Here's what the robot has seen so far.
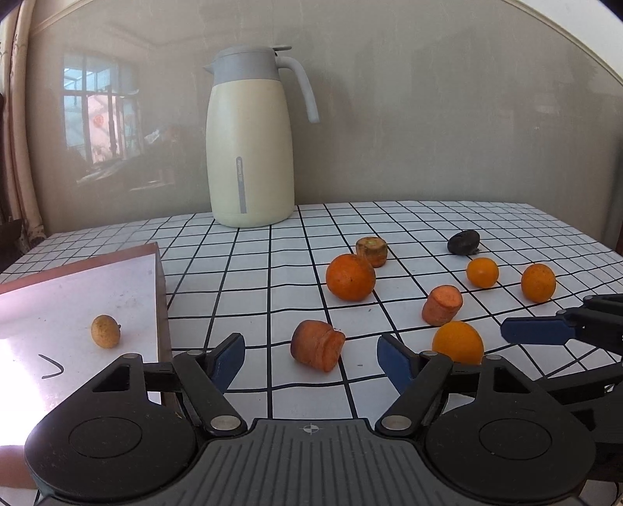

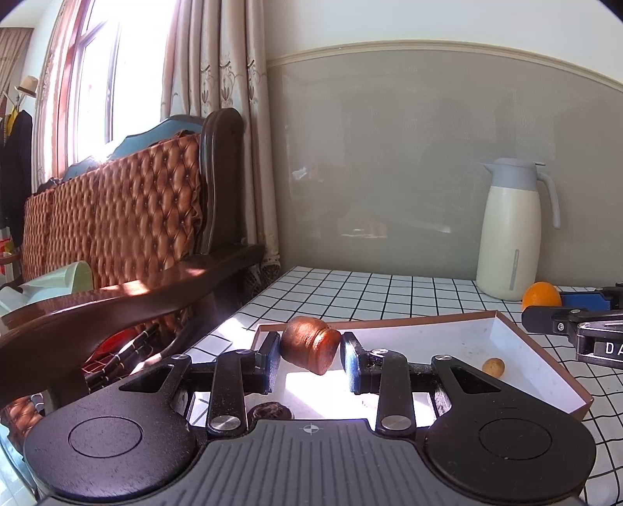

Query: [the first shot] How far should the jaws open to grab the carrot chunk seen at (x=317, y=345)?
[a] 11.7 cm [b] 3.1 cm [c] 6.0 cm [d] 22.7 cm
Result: b
